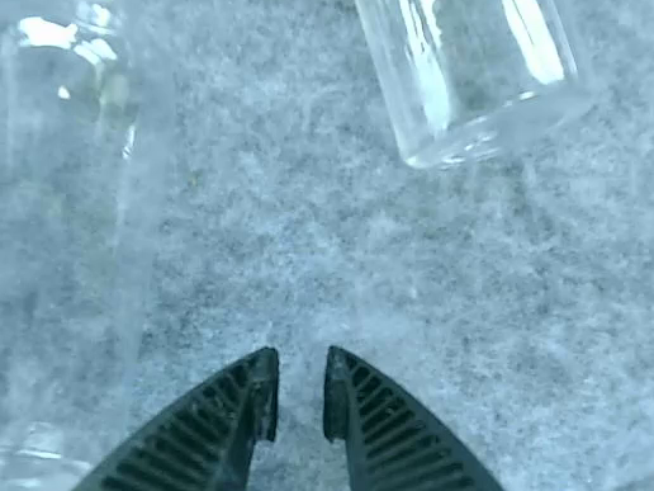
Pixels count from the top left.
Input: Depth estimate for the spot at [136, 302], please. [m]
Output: About 0.133 metres
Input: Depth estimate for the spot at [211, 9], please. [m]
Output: About 0.144 metres
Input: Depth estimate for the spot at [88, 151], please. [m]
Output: About 0.136 metres
